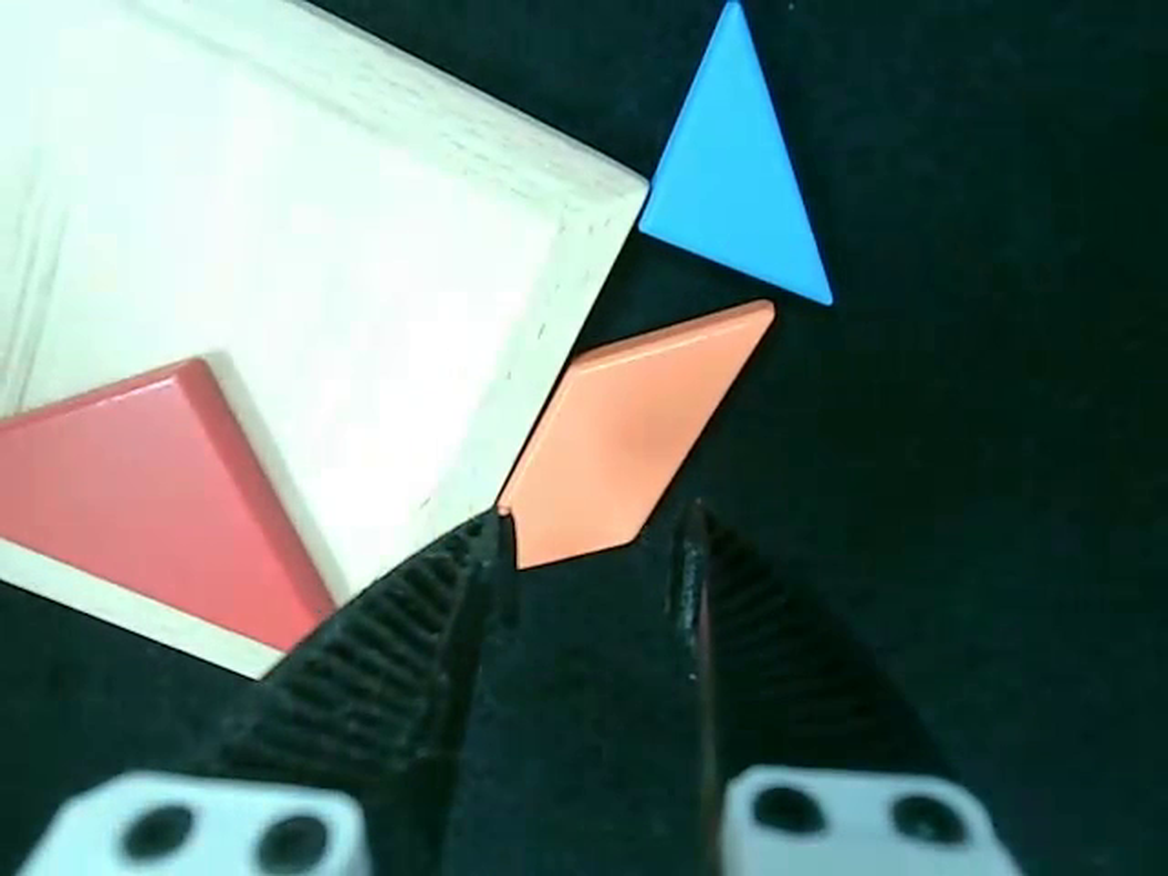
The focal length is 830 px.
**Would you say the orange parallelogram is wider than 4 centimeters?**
nope

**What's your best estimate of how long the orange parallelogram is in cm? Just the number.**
5.5

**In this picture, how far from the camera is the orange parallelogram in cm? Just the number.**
14.6

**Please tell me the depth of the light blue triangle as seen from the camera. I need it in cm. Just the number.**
12.6

